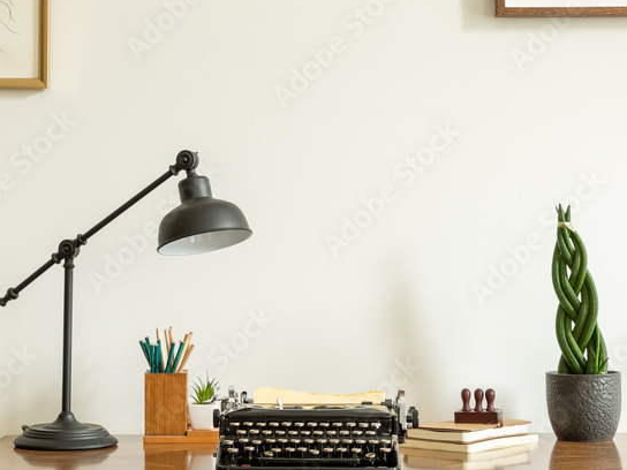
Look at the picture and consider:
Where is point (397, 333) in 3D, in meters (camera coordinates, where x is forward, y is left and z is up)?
(2.07, -0.19, -0.23)

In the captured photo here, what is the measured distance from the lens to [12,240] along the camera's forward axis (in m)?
2.03

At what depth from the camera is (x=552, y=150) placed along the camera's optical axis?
2.09 m

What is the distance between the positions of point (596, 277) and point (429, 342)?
0.41 m

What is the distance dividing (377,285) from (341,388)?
0.25m

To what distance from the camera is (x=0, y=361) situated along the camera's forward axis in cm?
202

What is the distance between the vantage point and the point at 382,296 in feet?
6.82

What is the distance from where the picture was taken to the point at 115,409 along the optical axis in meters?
2.03

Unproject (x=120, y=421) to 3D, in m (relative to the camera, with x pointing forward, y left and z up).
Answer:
(2.03, 0.44, -0.43)

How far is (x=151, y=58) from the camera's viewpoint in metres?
2.05

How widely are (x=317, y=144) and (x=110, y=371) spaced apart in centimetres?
71

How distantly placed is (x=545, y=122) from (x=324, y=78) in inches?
20.5

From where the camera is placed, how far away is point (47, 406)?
202 cm

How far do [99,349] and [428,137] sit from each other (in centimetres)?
90

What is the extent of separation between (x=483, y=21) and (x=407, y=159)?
1.20 ft

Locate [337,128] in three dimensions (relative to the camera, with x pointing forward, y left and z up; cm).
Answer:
(207, -5, 25)

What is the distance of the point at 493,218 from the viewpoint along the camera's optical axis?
209 centimetres

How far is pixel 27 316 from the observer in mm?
2026
